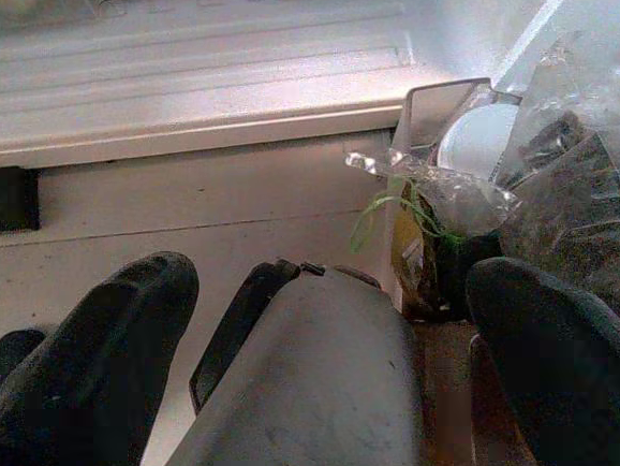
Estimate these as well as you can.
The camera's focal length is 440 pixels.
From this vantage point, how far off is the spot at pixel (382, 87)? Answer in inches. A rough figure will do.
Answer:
16 in
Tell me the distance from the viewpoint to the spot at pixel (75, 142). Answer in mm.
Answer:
452 mm
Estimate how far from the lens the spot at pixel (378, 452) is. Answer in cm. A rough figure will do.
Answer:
10 cm
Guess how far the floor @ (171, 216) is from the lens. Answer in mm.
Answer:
497 mm
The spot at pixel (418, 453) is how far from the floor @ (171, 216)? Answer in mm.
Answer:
436 mm
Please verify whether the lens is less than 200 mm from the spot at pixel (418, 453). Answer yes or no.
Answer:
Yes
